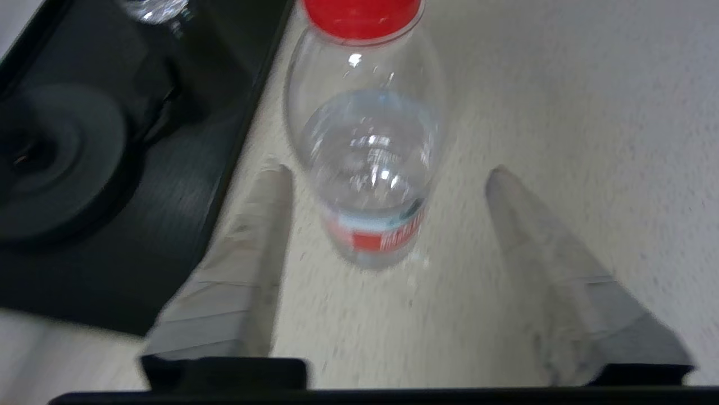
Query: What's the camera's distance to point (583, 23)?
Result: About 30.1cm
Query: Between point (583, 23) and point (52, 306), what's the distance?
Result: About 46.6cm
Query: What's the camera's distance to point (20, 47)?
Result: About 32.6cm
Query: Next, the distance between point (178, 164) and point (616, 66).
Result: About 35.5cm
Query: Which is closer: point (664, 297), point (500, 125)?
Result: Point (664, 297)
Query: depth of point (616, 66)
Result: About 28.1cm
